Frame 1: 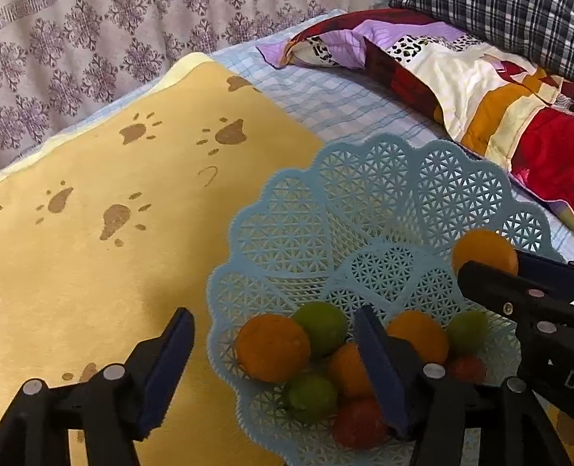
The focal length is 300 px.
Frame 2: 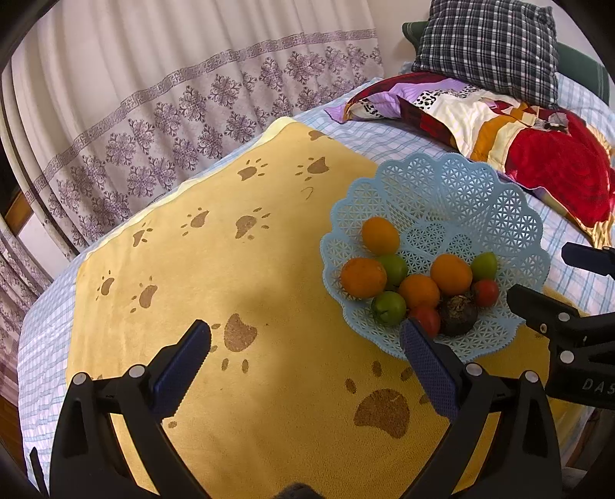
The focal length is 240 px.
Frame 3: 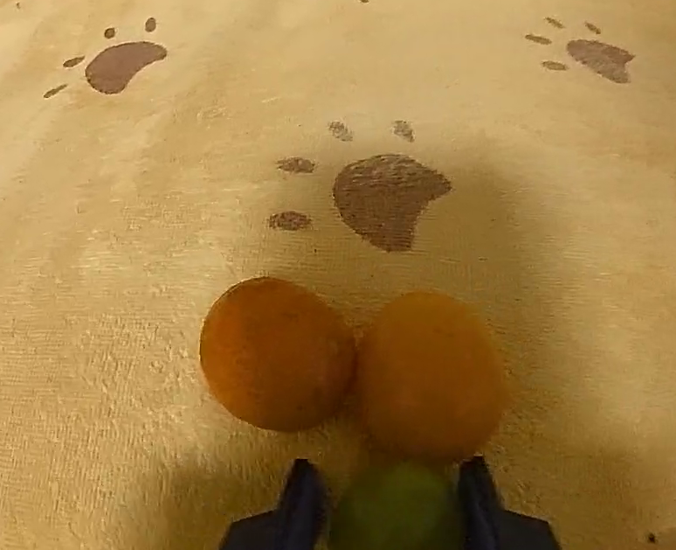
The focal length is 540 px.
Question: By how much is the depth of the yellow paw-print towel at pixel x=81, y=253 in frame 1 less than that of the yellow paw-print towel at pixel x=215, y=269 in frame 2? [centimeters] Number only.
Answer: 6.0

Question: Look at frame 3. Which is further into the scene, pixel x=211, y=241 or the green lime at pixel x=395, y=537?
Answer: pixel x=211, y=241

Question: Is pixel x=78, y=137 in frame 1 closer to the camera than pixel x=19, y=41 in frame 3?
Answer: No

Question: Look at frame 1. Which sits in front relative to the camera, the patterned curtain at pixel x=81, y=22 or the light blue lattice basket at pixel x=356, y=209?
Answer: light blue lattice basket

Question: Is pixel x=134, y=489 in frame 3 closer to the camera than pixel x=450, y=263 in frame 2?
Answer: Yes

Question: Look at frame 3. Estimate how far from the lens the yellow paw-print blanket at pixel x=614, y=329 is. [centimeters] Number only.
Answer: 14.6

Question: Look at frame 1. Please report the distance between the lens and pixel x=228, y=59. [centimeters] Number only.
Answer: 43.9

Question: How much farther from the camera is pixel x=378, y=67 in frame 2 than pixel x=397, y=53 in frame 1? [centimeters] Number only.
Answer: 49.0

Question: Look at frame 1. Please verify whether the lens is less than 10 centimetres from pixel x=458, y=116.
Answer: No

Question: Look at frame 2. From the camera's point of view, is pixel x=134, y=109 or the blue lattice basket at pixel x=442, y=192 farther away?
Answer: pixel x=134, y=109

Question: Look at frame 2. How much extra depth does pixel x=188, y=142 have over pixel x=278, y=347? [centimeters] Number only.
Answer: 48.9

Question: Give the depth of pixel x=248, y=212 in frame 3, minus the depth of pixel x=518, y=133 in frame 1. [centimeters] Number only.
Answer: -6.2

